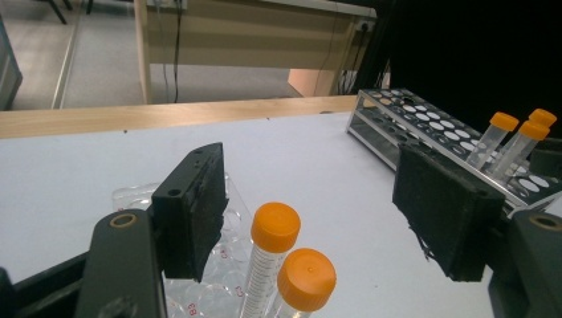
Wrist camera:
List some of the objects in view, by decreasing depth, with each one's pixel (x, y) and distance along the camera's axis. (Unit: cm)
metal test tube rack: [382, 119], 41.1 cm
clear plastic well plate: [219, 294], 14.5 cm

